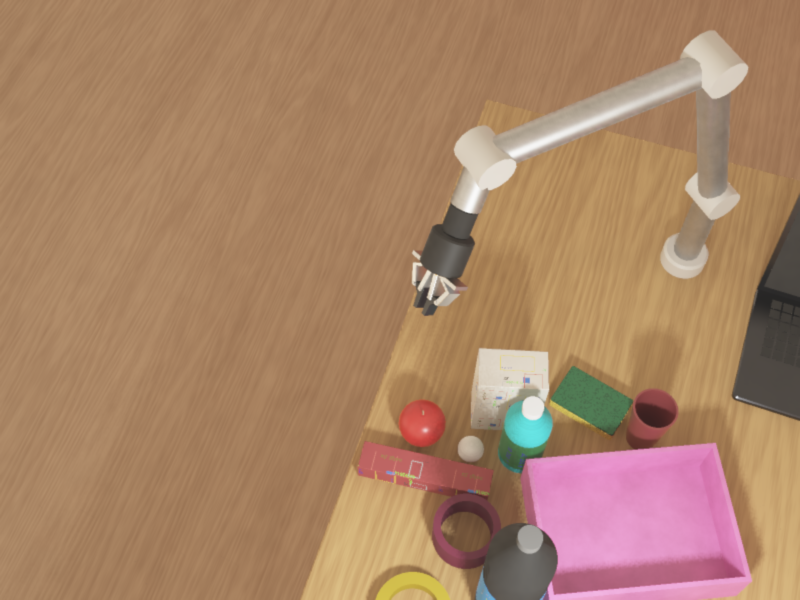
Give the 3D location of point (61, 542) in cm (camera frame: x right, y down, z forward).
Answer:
(-76.5, 54.8, 243.8)

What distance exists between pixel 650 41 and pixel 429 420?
200.4cm

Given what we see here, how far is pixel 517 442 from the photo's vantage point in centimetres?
155.7

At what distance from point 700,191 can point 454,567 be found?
2.226 ft

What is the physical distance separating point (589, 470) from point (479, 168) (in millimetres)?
528

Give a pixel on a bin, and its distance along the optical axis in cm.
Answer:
(638, 524), 160.9 cm

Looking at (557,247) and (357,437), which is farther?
(357,437)

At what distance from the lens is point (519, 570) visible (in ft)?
4.293

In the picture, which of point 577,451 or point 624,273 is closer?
point 577,451

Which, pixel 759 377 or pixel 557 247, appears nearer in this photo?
pixel 759 377

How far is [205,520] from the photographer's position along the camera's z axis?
8.100ft

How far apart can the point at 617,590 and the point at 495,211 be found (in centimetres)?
70.3

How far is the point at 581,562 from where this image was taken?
5.181 feet

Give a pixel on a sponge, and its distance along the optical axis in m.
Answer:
(591,402), 1.686 m

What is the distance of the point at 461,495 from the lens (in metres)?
1.581

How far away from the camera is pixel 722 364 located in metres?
1.750

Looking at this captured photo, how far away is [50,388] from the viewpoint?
2.630 m

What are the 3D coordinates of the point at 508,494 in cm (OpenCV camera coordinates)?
(16.4, 29.5, 163.3)

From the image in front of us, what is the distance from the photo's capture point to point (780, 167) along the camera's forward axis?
3004mm
